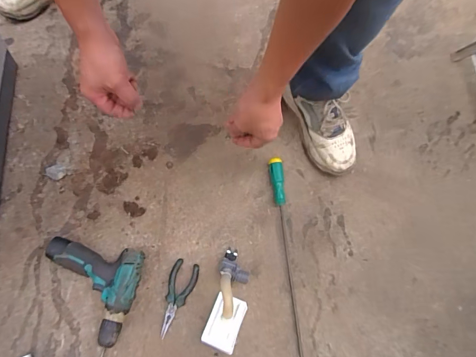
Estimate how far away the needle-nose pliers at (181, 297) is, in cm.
71.0
